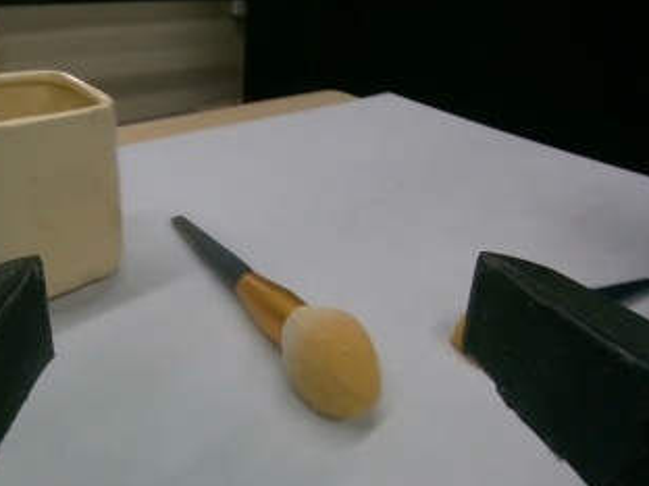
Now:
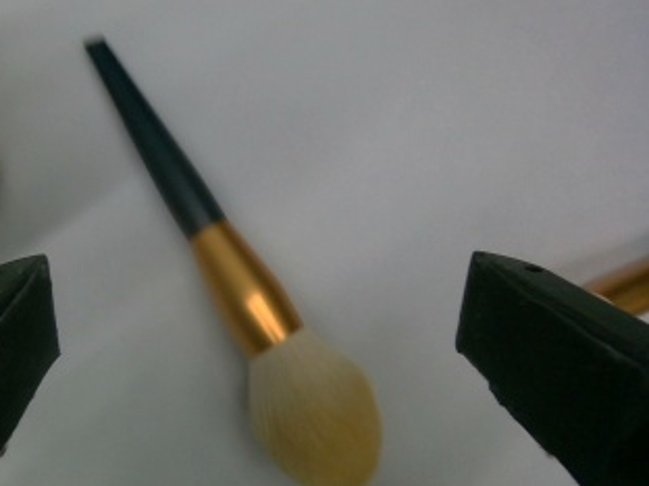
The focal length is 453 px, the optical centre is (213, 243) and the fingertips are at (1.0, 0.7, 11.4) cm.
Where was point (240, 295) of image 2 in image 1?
[265, 298]
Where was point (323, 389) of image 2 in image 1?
[325, 327]
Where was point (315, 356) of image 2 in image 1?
[317, 308]
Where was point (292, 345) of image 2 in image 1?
[301, 307]
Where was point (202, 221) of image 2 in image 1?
[240, 273]
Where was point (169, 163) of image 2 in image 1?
[219, 254]
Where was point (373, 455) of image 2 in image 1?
[375, 383]
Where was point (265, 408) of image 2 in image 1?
[291, 354]
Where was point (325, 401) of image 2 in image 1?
[328, 334]
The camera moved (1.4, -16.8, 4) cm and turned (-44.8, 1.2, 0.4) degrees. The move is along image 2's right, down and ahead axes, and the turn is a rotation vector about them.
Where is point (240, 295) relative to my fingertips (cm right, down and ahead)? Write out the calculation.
In image 1: (265, 298)
Lens distortion: small
Corrected for the turn = (265, 298) rotated by (44.8, -1.2, -0.4) degrees = (266, -109)
Disparity in y = -109 - 295 = -404 px
Pixels from centre = -109 - 243 = -352 px
Depth = (focal length × move down - pixels from centre × move ahead) / disparity = (453 × (-16.8) - (-352) × 4) / (-404) = (-7610.4 - (-1408)) / (-404) = -6202.4 / (-404) = 15.4 cm
Right of the camera = (x - centre x) × depth / focal length = (240 - 213) × 15.4 / 453 = 0.9 cm
Down from the camera = (y - centre y) × depth / focal length = (295 - 243) × 15.4 / 453 = 1.8 cm
Offset = (right, down, depth) - fingertips = (0.9, 1.8, 15.4) - (1.0, 0.7, 11.4) = (-0.1, 1.1, 4.0) cm
Between the fingers? no
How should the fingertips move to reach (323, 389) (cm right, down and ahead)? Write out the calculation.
In image 1: (325, 327)
Lens distortion: small
Corrected for the turn = (325, 327) rotated by (44.8, -1.2, -0.4) degrees = (334, -66)
Disparity in y = -66 - 389 = -455 px
Pixels from centre = -66 - 243 = -309 px
Depth = (focal length × move down - pixels from centre × move ahead) / disparity = (453 × (-16.8) - (-309) × 4) / (-455) = (-7610.4 - (-1236)) / (-455) = -6374.4 / (-455) = 14.0 cm
Right of the camera = (x - centre x) × depth / focal length = (323 - 213) × 14.0 / 453 = 3.4 cm
Down from the camera = (y - centre y) × depth / focal length = (389 - 243) × 14.0 / 453 = 4.5 cm
Offset = (right, down, depth) - fingertips = (3.4, 4.5, 14.0) - (1.0, 0.7, 11.4) = (2.4, 3.8, 2.6) cm
Between the fingers? no
